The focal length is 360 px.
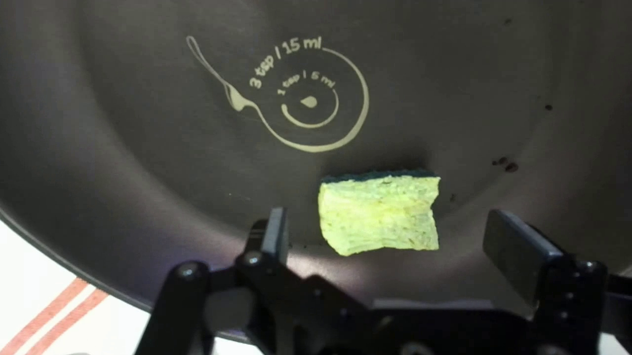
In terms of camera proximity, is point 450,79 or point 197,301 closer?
point 197,301

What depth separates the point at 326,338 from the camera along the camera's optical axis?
0.082 meters

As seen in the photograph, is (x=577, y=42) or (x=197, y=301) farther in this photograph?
(x=577, y=42)

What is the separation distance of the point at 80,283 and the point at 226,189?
4.85 inches

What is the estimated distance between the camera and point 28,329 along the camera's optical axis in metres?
0.269

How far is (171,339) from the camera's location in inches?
3.24

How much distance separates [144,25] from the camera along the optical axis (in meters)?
0.166

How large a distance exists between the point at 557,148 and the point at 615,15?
6.1cm

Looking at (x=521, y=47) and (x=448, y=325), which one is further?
(x=521, y=47)

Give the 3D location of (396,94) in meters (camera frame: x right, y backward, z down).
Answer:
(0.038, -0.173, -0.040)

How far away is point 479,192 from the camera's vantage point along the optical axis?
0.656ft

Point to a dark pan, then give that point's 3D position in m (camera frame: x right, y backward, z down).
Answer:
(147, 98), at (-0.088, -0.189, -0.042)

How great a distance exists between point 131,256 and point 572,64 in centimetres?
24.9

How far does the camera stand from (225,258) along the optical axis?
24.3 cm

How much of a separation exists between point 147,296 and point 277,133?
127mm

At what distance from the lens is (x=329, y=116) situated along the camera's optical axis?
18.4cm

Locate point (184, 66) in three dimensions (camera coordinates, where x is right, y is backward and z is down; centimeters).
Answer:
(-6.4, -17.6, -5.4)

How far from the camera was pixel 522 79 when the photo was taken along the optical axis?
0.529ft

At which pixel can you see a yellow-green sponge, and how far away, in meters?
(379, 214), 0.195 meters
